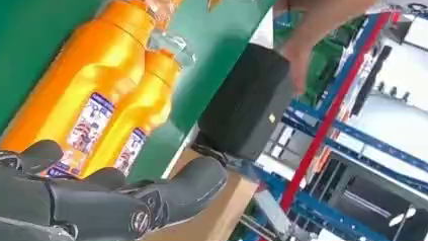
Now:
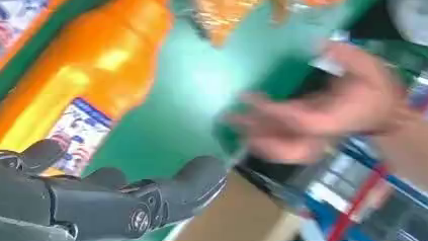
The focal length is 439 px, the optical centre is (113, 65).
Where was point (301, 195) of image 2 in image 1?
[253, 168]
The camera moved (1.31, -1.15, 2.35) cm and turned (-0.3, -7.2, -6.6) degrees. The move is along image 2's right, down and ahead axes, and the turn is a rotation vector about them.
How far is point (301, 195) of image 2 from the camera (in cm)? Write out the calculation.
Match in image 1: (253, 168)
Lens distortion: small
With the camera's turn undone = (253, 168) rotated by (0.3, 7.2, 6.6) degrees = (303, 190)
Parallax in y = 190 - 195 = -5 px, too small to triangulate
Estimated depth ≈ 87.0 cm
